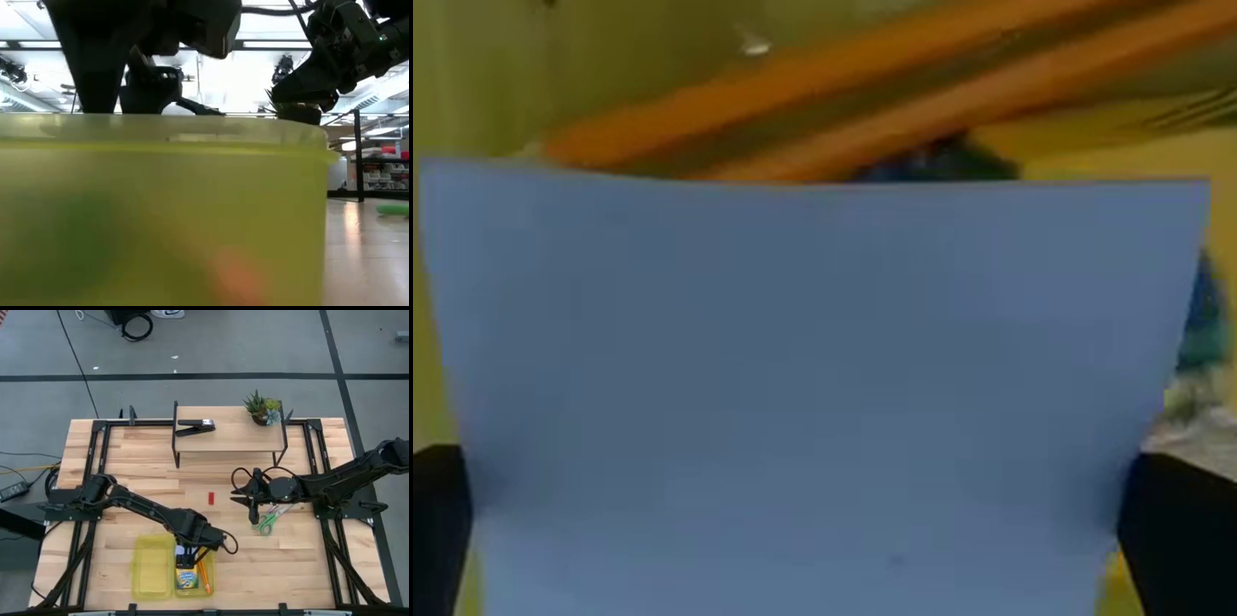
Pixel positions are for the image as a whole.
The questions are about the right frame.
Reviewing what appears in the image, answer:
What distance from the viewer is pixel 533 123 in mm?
141

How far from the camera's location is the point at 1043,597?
0.371 ft

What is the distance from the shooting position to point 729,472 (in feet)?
0.347

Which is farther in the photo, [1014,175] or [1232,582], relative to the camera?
[1014,175]

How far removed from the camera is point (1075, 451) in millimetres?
106

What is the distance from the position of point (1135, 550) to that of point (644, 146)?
8.5 cm

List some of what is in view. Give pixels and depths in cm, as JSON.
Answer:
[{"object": "pale bluish-white block", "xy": [810, 431], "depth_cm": 10.4}]

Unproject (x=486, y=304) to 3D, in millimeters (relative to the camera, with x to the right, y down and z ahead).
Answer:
(-36, 0, 98)

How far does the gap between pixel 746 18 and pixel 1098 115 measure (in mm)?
55

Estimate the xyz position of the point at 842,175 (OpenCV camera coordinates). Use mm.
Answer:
(2, -20, 146)

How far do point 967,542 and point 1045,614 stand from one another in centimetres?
1.4

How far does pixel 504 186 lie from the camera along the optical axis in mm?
94

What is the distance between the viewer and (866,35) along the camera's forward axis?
141mm

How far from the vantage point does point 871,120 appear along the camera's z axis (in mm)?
142

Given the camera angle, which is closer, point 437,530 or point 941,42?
point 437,530

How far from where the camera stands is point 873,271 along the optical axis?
0.319 ft

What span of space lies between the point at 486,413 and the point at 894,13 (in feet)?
0.286

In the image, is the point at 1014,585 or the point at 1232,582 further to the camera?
the point at 1014,585
